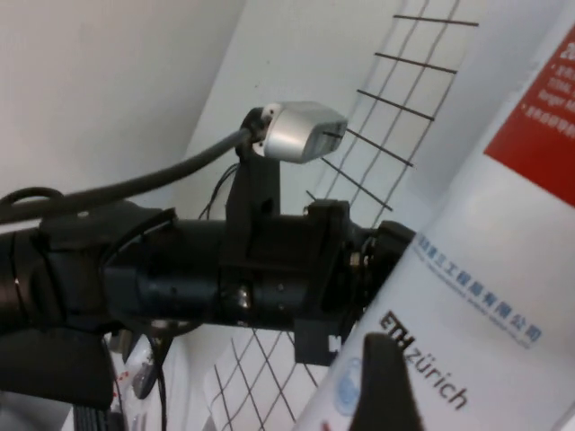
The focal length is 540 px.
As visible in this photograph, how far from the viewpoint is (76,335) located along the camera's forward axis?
1.037 ft

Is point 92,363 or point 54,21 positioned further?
point 54,21

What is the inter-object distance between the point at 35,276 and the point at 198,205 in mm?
648

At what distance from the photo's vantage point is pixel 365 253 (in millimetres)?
262

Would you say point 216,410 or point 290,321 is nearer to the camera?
point 290,321

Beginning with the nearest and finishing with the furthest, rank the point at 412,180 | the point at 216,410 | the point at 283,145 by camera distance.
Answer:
the point at 283,145 → the point at 412,180 → the point at 216,410

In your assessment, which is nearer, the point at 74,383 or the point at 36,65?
the point at 74,383

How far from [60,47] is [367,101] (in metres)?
0.766

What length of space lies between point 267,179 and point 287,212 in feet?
1.161

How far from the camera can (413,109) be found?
0.490 m

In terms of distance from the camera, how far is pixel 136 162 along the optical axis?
1268mm

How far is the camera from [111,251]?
0.928 feet

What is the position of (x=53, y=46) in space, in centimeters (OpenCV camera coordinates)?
(-45.1, -35.2, 106.9)

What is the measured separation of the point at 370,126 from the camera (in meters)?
0.542

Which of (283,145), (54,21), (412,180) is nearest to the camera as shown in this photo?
(283,145)

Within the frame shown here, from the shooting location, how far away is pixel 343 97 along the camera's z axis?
61.1 cm

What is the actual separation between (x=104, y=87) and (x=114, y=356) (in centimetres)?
54.9

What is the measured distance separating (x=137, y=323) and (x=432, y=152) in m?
0.276

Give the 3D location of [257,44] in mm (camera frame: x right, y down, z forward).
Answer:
(-49, -315, 943)

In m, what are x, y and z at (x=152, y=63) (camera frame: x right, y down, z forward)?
(-0.284, -0.349, 1.166)

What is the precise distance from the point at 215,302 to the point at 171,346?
0.570m

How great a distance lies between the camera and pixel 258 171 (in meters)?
0.268

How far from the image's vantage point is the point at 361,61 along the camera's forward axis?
60.2 cm
